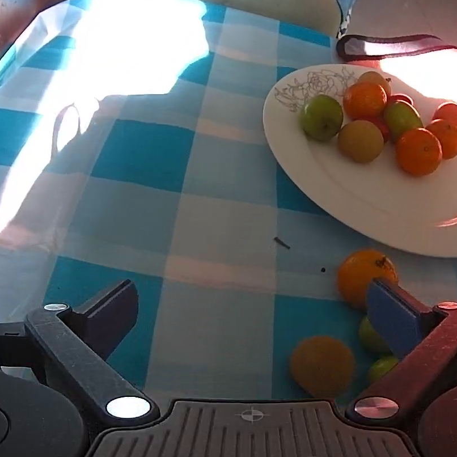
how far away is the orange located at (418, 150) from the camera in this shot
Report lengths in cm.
27.0 cm.

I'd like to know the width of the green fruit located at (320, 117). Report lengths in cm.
3.0 cm.

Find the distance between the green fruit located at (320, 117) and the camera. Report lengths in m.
0.277 m.

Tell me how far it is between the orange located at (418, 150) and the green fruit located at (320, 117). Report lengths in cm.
7.0 cm.

